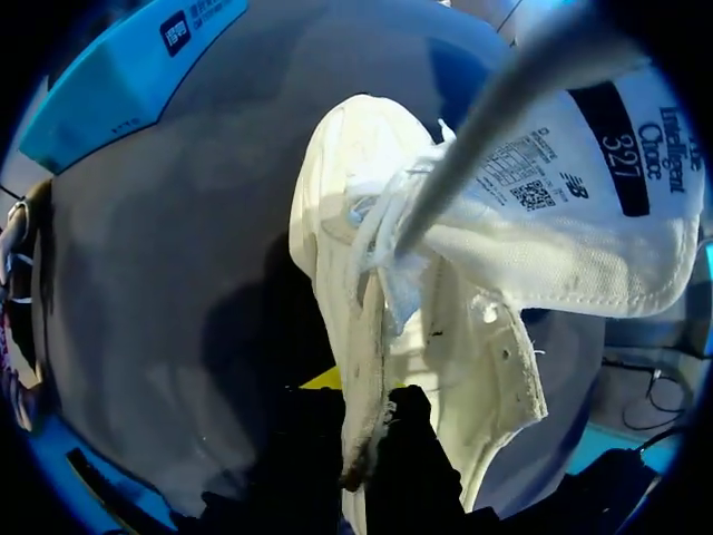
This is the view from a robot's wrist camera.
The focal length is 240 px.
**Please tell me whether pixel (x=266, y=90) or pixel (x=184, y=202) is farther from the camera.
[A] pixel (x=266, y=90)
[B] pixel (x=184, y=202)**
[A] pixel (x=266, y=90)

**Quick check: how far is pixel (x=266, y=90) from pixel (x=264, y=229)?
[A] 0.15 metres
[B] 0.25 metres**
[A] 0.15 metres

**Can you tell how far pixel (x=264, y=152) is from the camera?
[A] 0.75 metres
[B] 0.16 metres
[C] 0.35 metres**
[B] 0.16 metres

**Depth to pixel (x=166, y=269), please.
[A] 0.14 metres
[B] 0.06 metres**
[A] 0.14 metres

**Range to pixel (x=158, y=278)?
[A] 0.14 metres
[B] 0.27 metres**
[A] 0.14 metres

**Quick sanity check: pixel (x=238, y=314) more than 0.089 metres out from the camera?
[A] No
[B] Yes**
[B] Yes

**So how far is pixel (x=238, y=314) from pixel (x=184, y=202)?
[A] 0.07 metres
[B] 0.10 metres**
[B] 0.10 metres

